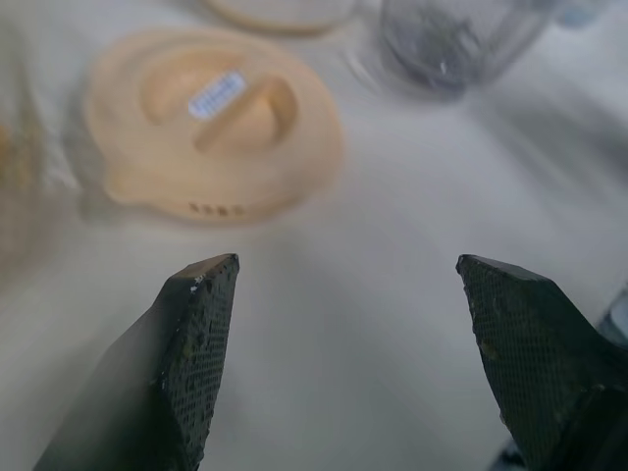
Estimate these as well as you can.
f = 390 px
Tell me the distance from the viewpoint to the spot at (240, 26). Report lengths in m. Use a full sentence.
Looking through the camera, the spot at (240, 26) is about 0.275 metres away.
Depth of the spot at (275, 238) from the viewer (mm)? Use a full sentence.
The camera sees the spot at (275, 238) at a depth of 199 millimetres.
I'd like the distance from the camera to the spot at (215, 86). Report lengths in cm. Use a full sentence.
The estimated depth of the spot at (215, 86) from the camera is 21.3 centimetres.
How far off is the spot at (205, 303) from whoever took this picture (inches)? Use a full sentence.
The spot at (205, 303) appears at a camera distance of 2.9 inches.
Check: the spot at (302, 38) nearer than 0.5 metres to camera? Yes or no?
Yes.
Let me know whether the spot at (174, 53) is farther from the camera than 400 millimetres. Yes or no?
No.
